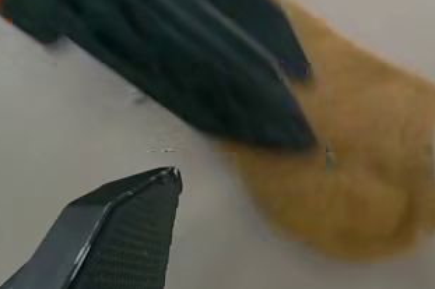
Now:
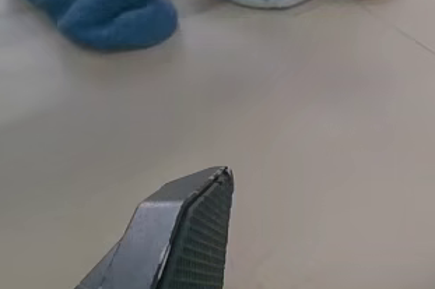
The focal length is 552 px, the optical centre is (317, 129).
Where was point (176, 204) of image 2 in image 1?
on the gripper
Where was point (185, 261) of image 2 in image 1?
on the gripper
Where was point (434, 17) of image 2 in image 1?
out of view
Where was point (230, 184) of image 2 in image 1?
on the gripper
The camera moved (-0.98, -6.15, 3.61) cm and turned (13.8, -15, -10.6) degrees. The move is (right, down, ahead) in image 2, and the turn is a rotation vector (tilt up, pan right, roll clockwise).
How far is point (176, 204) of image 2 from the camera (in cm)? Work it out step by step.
Same point in image 1: it moves with the camera, so can't triangulate
Estimated depth ≈ 7.8 cm
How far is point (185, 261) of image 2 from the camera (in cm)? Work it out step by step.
Same point in image 1: it moves with the camera, so can't triangulate
Estimated depth ≈ 7.2 cm
